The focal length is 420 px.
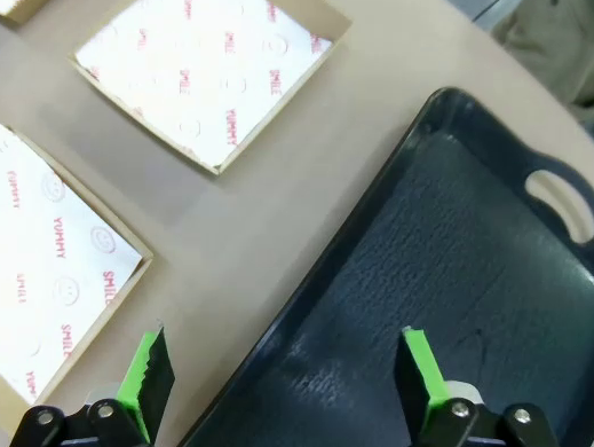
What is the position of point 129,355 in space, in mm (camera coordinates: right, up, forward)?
(-100, -80, 227)

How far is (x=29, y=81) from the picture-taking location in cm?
23.9

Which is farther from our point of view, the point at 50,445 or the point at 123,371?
the point at 123,371

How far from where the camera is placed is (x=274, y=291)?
25.0 cm

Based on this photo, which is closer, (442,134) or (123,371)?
(123,371)

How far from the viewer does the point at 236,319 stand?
0.24m

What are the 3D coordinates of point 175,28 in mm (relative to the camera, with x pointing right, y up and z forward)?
(-85, 139, 264)

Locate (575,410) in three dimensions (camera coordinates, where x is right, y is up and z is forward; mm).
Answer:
(238, -157, 272)

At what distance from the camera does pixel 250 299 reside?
0.25 metres

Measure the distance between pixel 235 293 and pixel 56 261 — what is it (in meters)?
0.11

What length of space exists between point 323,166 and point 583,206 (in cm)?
22.6

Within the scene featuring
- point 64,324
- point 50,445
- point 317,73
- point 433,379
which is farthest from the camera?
point 317,73

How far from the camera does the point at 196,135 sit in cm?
25.5

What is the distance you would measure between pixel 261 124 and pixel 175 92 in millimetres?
62

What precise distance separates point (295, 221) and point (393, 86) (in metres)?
0.12

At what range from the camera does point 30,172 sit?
21.1 cm

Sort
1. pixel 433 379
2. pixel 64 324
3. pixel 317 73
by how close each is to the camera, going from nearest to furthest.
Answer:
pixel 433 379 < pixel 64 324 < pixel 317 73

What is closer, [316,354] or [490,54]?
[316,354]

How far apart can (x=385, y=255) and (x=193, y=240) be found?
120 millimetres

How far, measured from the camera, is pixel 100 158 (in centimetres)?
24.1

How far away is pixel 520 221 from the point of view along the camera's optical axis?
287 mm

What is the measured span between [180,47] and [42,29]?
0.371 ft

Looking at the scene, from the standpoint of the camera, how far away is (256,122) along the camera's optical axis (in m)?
0.26
